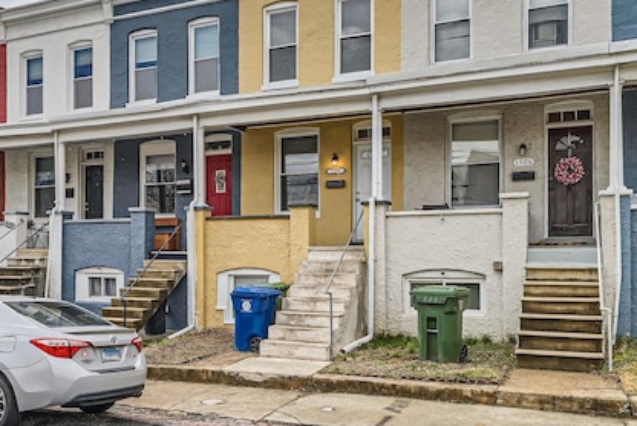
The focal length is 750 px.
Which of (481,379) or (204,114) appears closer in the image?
(481,379)

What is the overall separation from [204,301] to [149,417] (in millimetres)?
6006

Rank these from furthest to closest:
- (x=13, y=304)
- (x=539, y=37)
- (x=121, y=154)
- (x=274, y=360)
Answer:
(x=121, y=154)
(x=539, y=37)
(x=274, y=360)
(x=13, y=304)

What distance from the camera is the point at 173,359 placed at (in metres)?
11.5

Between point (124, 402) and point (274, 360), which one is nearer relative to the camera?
point (124, 402)

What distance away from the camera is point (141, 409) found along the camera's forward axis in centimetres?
895

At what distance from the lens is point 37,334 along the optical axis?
7595 millimetres

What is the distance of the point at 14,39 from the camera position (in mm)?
18633

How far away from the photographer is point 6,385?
24.6 ft

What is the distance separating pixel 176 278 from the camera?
1465cm

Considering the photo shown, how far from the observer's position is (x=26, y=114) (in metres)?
18.6

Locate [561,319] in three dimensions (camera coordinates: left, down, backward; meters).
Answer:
(-3.40, 1.49, -10.87)

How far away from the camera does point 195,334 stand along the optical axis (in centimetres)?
1395

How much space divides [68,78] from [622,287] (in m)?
13.3

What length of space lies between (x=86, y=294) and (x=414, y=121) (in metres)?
7.86

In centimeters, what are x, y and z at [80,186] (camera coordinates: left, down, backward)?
(599, -67, -1842)

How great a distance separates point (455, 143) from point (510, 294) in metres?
3.63

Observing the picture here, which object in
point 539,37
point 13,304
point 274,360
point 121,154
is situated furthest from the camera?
point 121,154

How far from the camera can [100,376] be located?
7.70 meters

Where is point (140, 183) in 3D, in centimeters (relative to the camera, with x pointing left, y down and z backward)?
(427, -71, -1761)

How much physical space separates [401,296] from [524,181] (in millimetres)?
3267

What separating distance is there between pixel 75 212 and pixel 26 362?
11.4 meters

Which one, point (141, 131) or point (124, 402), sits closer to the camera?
point (124, 402)
